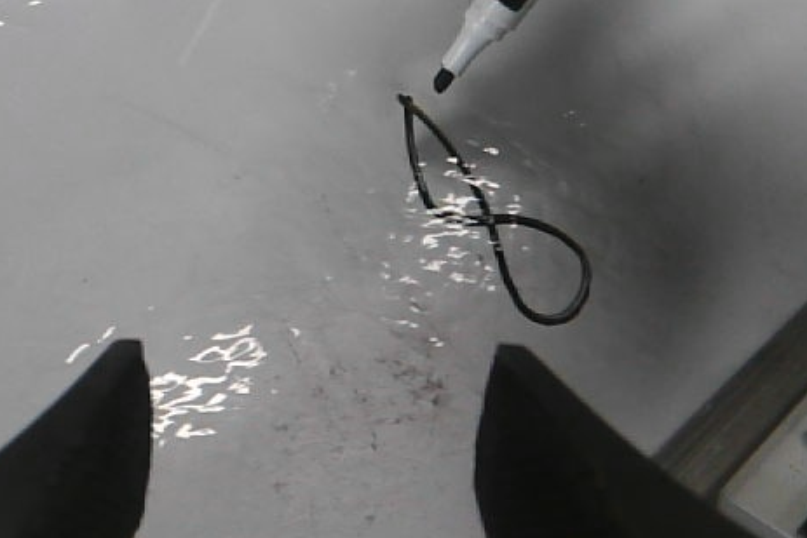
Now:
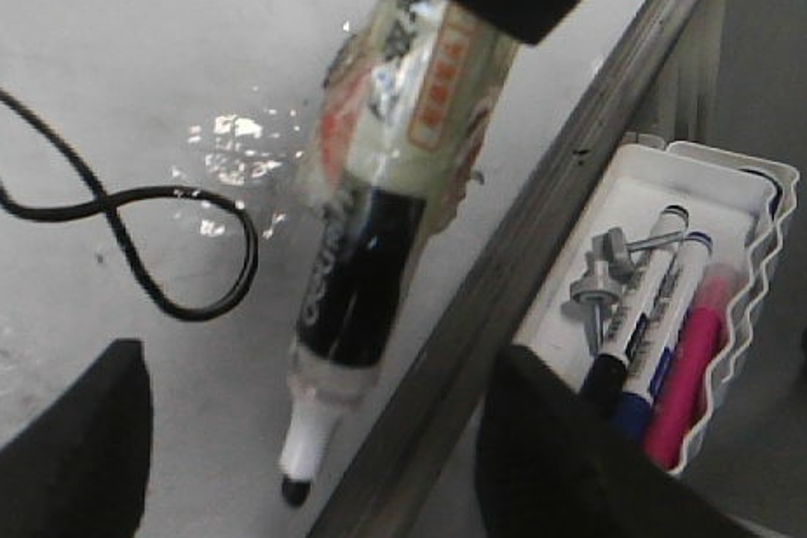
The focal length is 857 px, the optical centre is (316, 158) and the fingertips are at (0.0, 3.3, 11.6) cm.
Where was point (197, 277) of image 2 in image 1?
[544, 290]
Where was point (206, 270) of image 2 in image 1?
[551, 287]
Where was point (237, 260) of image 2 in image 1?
[574, 286]
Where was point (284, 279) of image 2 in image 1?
[609, 312]
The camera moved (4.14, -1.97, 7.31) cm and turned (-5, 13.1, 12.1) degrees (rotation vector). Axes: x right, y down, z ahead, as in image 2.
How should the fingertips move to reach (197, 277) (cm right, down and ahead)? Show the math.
Same point in image 1: (544, 290)
Lens distortion: small
Corrected for the turn = (544, 290) rotated by (5, -13.1, -12.1) degrees = (357, 183)
Parallax in x = 357 - 197 = 160 px
Pixels from centre = 357 - 316 = 41 px
Depth = (focal length * move right - pixels from centre * move ahead) / parallax = (857 * 4.14 - 41 * 7.31) / 160 = (3547.98 - 299.71) / 160 = 3248.27 / 160 = 20.3 cm
Right of the camera = (x - centre x) * depth / focal length = (197 - 316) * 20.3 / 857 = -2.8 cm
Down from the camera = (y - centre y) * depth / focal length = (277 - 158) * 20.3 / 857 = 2.8 cm
From the fingertips = (right, down, depth) - fingertips = (-2.8, 2.8, 20.3) - (0.0, 3.3, 11.6) = (-2.8, -0.5, 8.7) cm
Would the fingertips close on that exact spot? no
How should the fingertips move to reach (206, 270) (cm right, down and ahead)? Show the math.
Same point in image 1: (551, 287)
Lens distortion: small
Corrected for the turn = (551, 287) rotated by (5, -13.1, -12.1) degrees = (363, 179)
Parallax in x = 363 - 206 = 157 px
Pixels from centre = 363 - 316 = 47 px
Depth = (focal length * move right - pixels from centre * move ahead) / parallax = (857 * 4.14 - 47 * 7.31) / 157 = (3547.98 - 343.57) / 157 = 3204.41 / 157 = 20.4 cm
Right of the camera = (x - centre x) * depth / focal length = (206 - 316) * 20.4 / 857 = -2.6 cm
Down from the camera = (y - centre y) * depth / focal length = (270 - 158) * 20.4 / 857 = 2.7 cm
From the fingertips = (right, down, depth) - fingertips = (-2.6, 2.7, 20.4) - (0.0, 3.3, 11.6) = (-2.6, -0.6, 8.8) cm
Would the fingertips close on that exact spot? no
